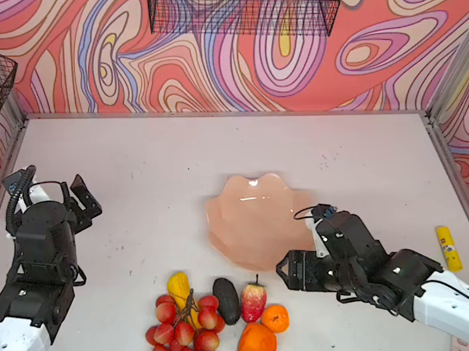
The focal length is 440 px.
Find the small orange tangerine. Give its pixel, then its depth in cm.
(275, 316), 83.2 cm
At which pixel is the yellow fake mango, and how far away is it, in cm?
(179, 284), 87.1 cm
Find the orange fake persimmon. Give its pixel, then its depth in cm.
(257, 341), 78.3 cm
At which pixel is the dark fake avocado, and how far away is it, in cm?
(229, 304), 84.5 cm
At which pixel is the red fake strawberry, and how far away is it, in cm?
(254, 296), 85.0 cm
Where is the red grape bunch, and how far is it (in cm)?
(176, 330), 79.1 cm
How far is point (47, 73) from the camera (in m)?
1.170
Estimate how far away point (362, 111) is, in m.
1.287
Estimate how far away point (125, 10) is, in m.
1.042
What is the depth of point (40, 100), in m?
1.242
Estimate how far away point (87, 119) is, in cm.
127.4
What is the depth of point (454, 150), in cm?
121.6
